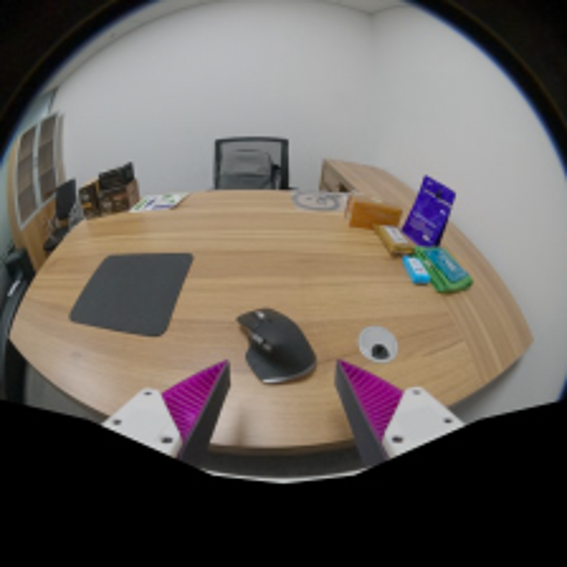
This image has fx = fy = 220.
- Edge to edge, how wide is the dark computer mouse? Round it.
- 8 centimetres
